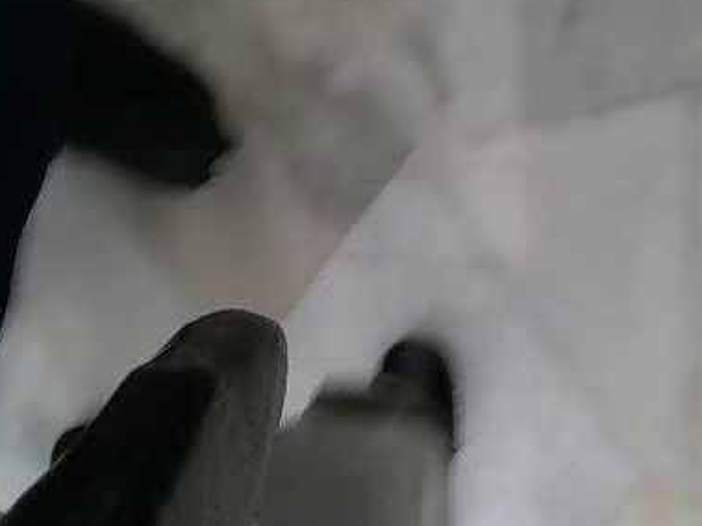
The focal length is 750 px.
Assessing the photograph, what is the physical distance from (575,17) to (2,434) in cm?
63.0

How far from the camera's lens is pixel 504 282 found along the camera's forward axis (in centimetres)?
61.8

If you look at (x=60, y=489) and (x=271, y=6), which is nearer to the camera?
(x=60, y=489)

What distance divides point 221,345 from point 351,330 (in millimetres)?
562

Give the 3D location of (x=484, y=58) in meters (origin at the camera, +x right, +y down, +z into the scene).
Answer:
(0.110, -0.169, 0.607)

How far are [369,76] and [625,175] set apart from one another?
22.7 centimetres

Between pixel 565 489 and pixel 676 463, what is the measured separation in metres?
0.095

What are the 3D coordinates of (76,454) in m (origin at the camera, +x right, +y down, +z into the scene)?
(-0.024, 0.017, 0.068)

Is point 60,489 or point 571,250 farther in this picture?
point 571,250

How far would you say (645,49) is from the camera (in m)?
0.582

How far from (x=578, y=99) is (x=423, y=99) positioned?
0.420ft

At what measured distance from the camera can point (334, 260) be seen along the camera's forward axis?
0.645m

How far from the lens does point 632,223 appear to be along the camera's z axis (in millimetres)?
596

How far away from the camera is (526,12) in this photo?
59.8 centimetres

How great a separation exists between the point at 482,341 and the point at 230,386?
563mm

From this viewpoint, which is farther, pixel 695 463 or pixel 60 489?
pixel 695 463

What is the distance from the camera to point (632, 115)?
58.8 centimetres

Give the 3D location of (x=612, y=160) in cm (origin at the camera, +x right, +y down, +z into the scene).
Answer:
(21.4, -8.5, 59.4)

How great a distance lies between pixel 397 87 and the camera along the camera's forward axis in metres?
0.623

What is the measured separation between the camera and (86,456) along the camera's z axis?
67 mm

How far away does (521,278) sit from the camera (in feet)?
2.019
